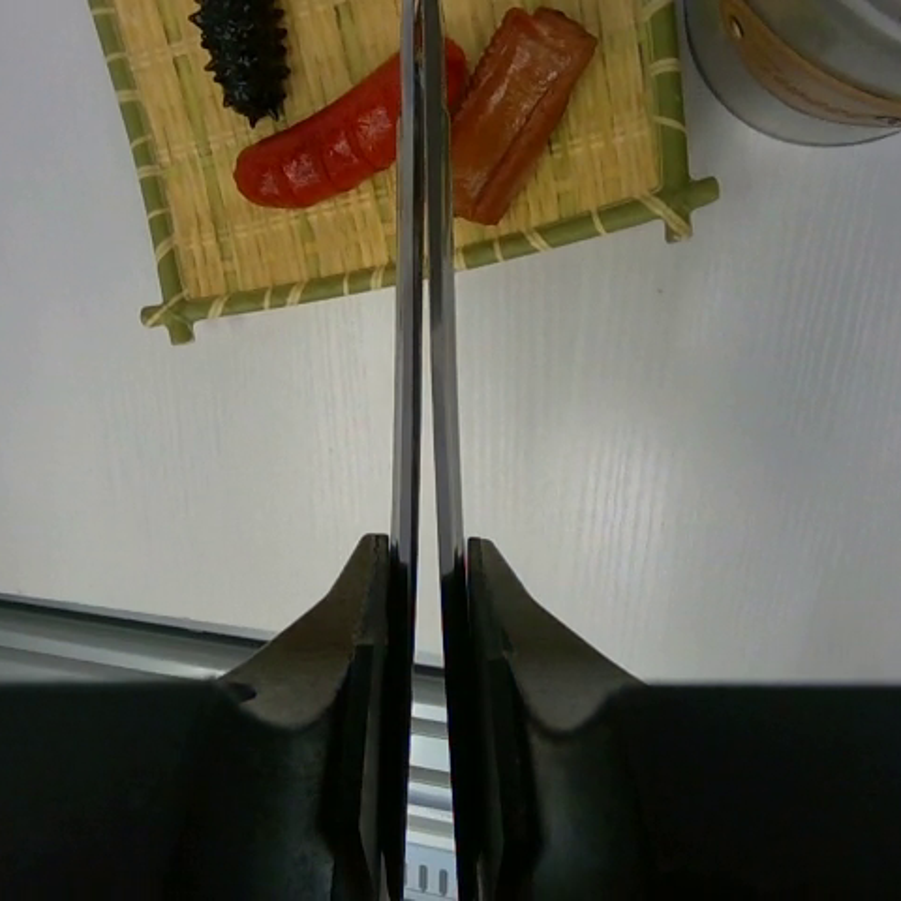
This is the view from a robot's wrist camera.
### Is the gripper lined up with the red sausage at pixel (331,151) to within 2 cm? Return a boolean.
False

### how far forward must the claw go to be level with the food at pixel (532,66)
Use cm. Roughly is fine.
About 17 cm along the axis.

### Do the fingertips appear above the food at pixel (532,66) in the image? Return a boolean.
False.

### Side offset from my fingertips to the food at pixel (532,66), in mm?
Close to 32 mm to the right.

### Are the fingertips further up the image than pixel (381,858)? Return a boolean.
True.

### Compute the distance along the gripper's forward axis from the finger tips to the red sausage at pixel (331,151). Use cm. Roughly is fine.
17 cm.

